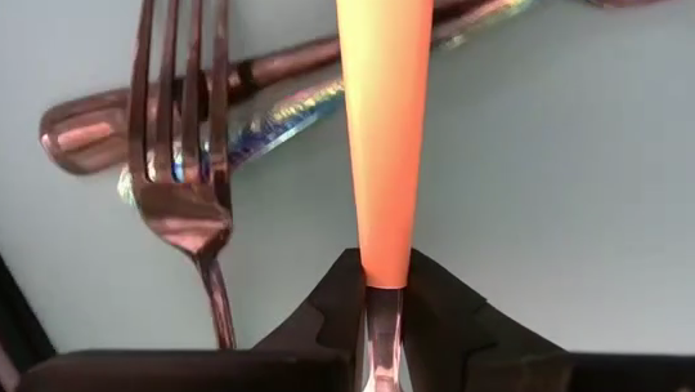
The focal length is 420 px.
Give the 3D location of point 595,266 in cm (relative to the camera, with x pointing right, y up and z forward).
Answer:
(7.2, -2.0, 12.1)

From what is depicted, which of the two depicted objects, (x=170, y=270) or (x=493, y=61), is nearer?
(x=493, y=61)

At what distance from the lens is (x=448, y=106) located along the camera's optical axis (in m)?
0.109

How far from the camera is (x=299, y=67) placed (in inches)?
4.13

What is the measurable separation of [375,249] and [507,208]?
0.055 meters

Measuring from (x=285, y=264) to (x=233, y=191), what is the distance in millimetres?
27

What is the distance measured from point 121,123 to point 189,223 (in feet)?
0.113

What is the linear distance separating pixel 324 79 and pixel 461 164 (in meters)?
0.043

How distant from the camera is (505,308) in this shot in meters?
0.128

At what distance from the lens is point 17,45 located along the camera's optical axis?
11.1cm

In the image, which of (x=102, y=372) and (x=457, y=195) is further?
(x=457, y=195)

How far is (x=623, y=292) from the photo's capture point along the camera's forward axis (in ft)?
0.404

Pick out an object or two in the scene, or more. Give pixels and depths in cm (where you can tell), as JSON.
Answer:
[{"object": "orange-handled fork", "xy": [384, 110]}, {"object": "black fork", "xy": [188, 150], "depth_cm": 10.2}]

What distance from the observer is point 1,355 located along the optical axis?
13.3cm

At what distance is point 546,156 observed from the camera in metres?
0.112

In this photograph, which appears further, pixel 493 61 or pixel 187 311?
pixel 187 311

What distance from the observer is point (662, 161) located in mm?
110

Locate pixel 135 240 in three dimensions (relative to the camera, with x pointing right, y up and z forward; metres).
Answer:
(-0.066, -0.014, 0.128)
